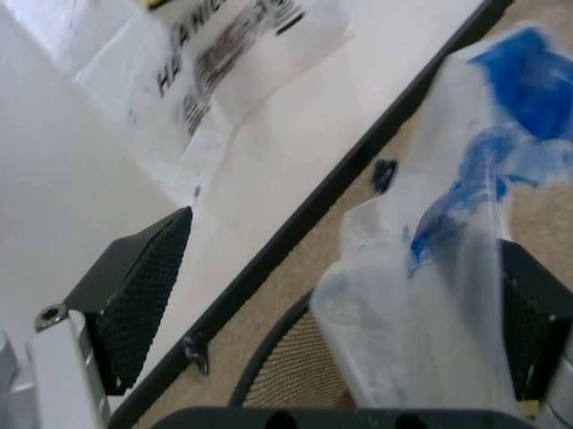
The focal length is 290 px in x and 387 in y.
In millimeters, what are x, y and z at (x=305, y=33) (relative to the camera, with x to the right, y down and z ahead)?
(25, -169, 357)

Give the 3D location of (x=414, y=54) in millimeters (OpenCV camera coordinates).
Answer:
(224, -212, 507)

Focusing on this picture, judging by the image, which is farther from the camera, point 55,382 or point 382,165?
point 382,165

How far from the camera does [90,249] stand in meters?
0.373

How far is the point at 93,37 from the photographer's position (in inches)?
9.43

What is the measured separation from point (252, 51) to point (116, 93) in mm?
163

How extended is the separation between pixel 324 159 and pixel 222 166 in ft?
0.598

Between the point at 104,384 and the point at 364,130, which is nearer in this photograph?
the point at 104,384

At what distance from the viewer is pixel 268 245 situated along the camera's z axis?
518 mm

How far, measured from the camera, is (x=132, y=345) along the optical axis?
0.270 feet

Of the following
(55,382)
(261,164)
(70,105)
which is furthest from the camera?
(261,164)

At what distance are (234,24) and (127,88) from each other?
0.133 meters

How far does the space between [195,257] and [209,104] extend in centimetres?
19.0

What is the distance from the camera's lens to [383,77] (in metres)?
0.493

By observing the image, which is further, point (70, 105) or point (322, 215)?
point (322, 215)

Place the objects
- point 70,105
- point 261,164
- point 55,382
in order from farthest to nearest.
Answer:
point 261,164, point 70,105, point 55,382

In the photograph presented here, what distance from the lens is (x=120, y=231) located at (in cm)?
38.1

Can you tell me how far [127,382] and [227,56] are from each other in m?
0.324

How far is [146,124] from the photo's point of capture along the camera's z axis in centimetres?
28.6

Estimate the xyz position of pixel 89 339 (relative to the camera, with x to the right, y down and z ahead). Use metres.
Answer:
(-0.048, 0.022, 0.071)

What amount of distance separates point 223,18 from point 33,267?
318 millimetres

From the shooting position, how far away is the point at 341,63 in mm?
439

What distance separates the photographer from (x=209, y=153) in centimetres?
36.5
